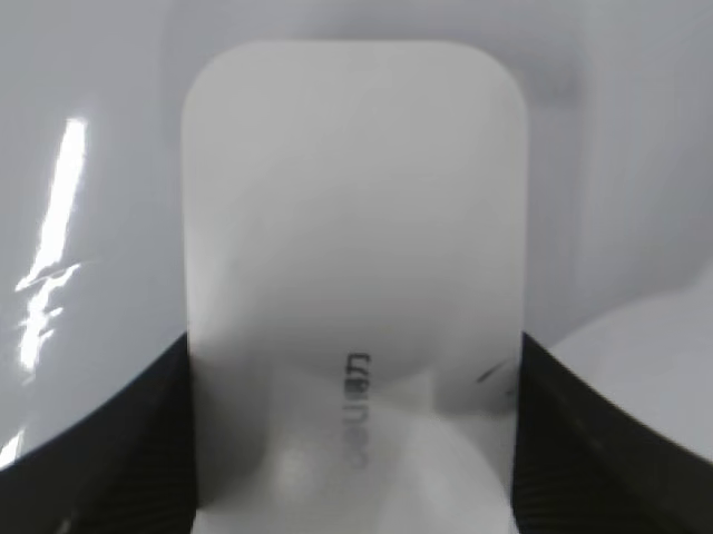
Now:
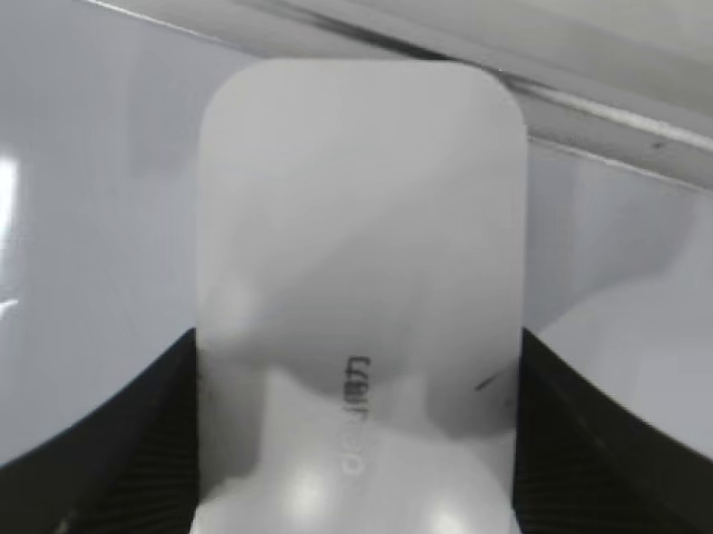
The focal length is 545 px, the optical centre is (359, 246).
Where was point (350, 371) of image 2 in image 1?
moved
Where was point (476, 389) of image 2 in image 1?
moved
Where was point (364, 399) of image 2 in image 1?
moved
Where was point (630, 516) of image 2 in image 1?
on the gripper
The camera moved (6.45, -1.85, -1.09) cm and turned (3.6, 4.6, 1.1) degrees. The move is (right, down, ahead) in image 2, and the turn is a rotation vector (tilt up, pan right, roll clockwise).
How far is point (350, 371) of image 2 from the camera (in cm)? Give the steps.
In image 1: it moved, so can't triangulate
Depth ≈ 10.0 cm
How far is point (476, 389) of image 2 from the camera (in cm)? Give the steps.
In image 1: it moved, so can't triangulate
Depth ≈ 10.0 cm
